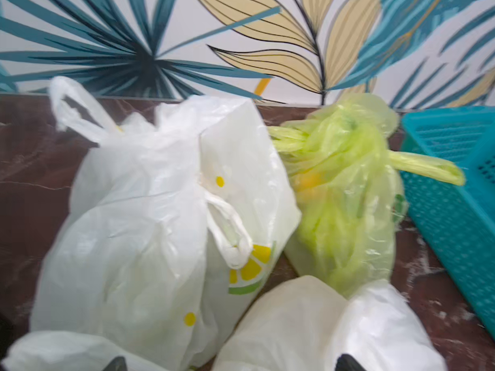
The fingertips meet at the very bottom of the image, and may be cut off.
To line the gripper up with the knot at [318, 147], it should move 0.100 m to the right and 0.008 m up.
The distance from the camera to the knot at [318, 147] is 0.315 m.
